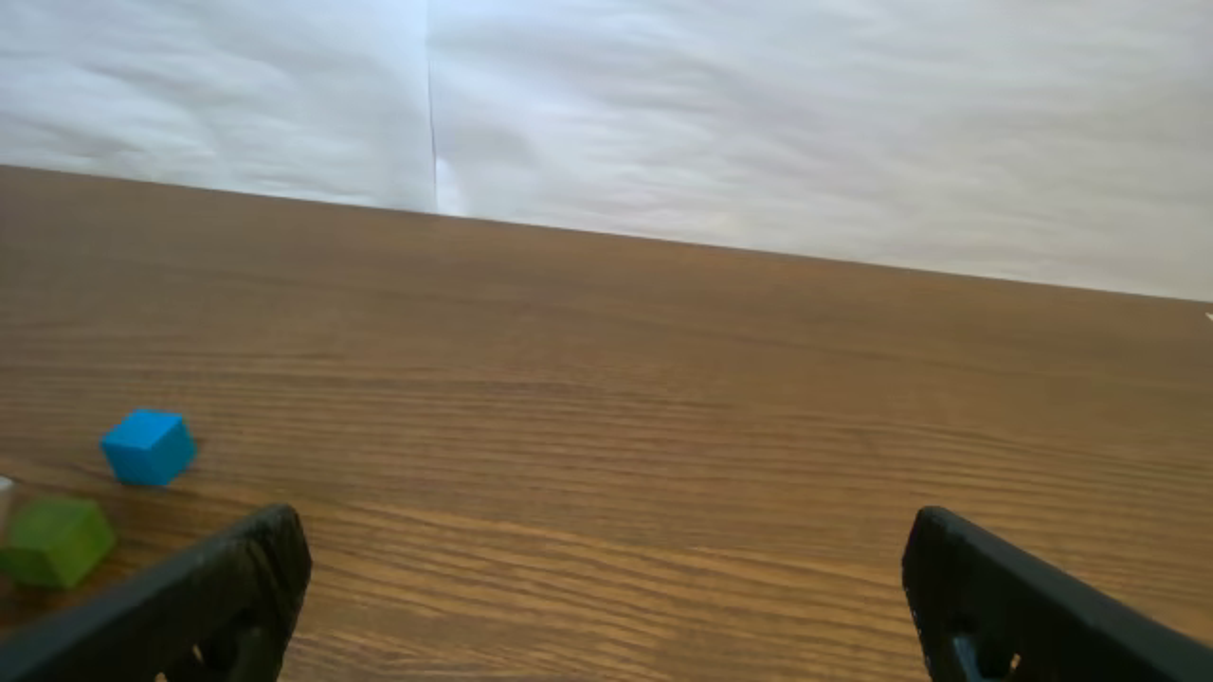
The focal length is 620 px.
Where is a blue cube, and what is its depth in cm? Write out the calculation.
Pixel: (148, 448)
Edge pixels: (132, 412), (166, 484)
Size in the image = √((166 − 132)² + (484 − 412)²) = 80 px
Physical size ≈ 4.2 cm
Depth = focal length × physical size / size in the image = 620 × 4.2 / 80 = 32.5 cm
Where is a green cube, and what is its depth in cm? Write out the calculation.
Pixel: (61, 533)
Edge pixels: (57, 499), (57, 586)
Size in the image = 586 − 499 = 87 px
Physical size ≈ 3.7 cm
Depth = focal length × physical size / size in the image = 620 × 3.7 / 87 = 26.4 cm
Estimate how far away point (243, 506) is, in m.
0.309
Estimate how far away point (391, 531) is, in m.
0.304
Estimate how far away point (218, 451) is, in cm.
34.0
